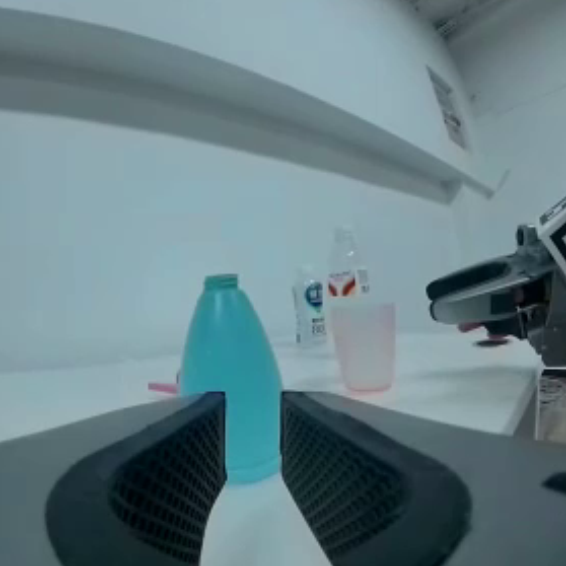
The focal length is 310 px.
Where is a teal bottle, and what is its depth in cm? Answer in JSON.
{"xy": [228, 356], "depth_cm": 19.4}
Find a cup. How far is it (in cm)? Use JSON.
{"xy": [364, 329], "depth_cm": 32.0}
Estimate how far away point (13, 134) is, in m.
0.557
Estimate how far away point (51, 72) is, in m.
0.618
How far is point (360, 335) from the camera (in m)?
0.322
